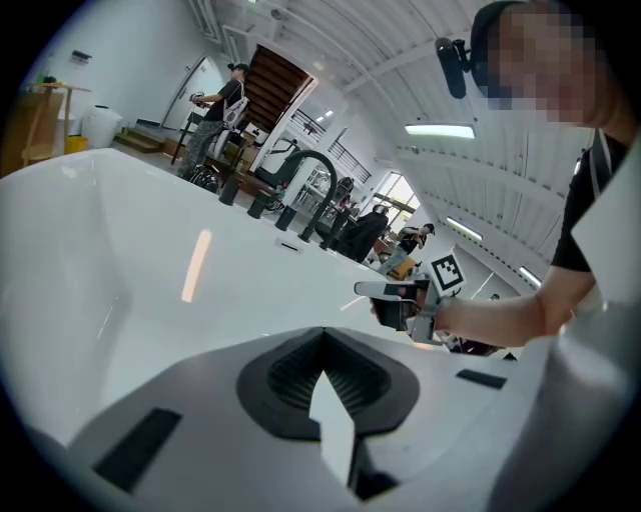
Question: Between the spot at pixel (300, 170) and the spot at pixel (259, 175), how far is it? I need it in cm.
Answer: 90.3 centimetres

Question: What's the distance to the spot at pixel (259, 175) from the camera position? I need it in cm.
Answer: 283.8 centimetres

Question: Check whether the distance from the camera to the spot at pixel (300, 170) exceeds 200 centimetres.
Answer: yes

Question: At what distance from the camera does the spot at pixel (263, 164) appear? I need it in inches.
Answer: 110.0 inches

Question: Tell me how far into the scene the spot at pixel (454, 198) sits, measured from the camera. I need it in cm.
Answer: 291.5 centimetres

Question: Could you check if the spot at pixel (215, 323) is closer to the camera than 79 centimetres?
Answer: yes

